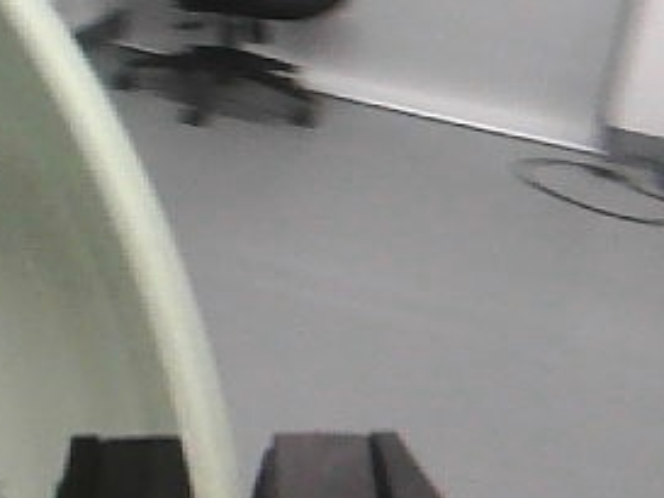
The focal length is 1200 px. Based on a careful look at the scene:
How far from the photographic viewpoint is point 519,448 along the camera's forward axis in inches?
81.56

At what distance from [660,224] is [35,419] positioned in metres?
3.333

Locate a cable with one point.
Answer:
(650, 193)

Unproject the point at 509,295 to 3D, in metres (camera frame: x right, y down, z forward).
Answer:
(0.389, 0.101, 2.713)

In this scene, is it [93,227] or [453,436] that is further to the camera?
[453,436]

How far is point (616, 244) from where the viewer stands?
313.4 centimetres

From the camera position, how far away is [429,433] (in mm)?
2073

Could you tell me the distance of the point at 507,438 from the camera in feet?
6.858

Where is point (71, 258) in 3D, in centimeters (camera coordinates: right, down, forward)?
(-2.8, 0.1, 12.7)

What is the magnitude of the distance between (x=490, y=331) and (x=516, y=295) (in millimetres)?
256

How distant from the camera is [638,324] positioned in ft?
8.747

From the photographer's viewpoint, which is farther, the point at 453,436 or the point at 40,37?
the point at 453,436

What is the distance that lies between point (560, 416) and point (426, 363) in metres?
0.262

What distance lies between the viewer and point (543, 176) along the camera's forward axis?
142.95 inches

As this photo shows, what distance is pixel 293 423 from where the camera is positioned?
2.105 metres

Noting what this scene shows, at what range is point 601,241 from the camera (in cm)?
313.9

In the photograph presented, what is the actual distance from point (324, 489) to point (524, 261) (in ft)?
9.402
